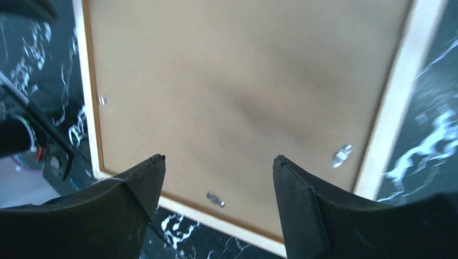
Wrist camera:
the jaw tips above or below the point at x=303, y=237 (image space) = above
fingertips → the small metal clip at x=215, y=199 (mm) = 137
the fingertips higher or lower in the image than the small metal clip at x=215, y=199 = higher
